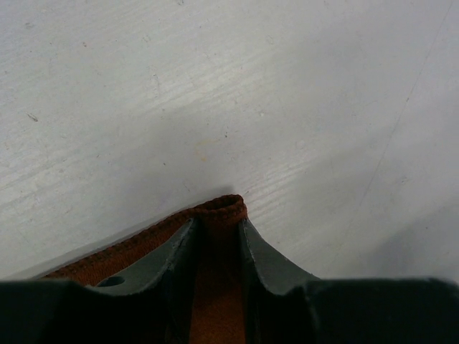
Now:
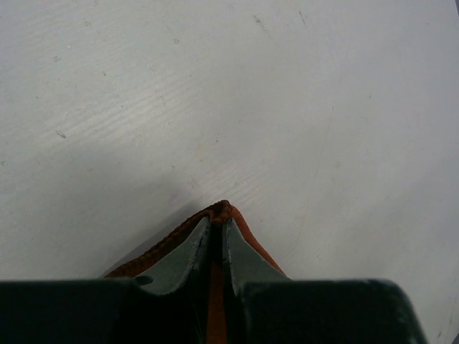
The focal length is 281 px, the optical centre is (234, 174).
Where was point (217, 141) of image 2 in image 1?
[226, 136]
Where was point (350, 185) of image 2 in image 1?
[417, 209]
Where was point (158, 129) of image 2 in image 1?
[149, 116]
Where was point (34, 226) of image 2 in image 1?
[2, 217]
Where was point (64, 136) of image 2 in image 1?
[36, 119]
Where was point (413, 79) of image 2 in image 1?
out of view
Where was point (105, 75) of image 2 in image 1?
[86, 47]
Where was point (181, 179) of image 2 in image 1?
[175, 180]
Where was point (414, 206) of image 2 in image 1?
out of view
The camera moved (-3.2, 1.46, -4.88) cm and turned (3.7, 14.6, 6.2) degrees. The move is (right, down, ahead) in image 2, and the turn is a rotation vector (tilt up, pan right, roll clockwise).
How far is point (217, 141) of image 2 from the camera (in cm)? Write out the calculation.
In image 1: (226, 136)
Lens distortion: small
With the camera's turn undone = (226, 136) rotated by (-3.7, -14.6, -6.2) degrees = (149, 158)
Shift in x = 149 − 217 = -68 px
Pixels from centre = 149 − 234 = -85 px
Depth = (focal length × move right − pixels from centre × move ahead) / shift = (281 × (-3.2) − (-85) × (-4.88)) / (-68) = (-899.2 − 414.8) / (-68) = -1314 / (-68) = 19.3 cm
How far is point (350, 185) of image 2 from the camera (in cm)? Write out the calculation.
In image 1: (417, 209)
Lens distortion: small
With the camera's turn undone = (417, 209) rotated by (-3.7, -14.6, -6.2) degrees = (332, 208)
Shift in y = 208 − 185 = 23 px
Pixels from centre = 208 − 174 = 34 px
Depth = (focal length × move down − pixels from centre × move ahead) / shift = (281 × 1.46 − 34 × (-4.88)) / 23 = (410.26 − (-165.92)) / 23 = 576.18 / 23 = 25.1 cm
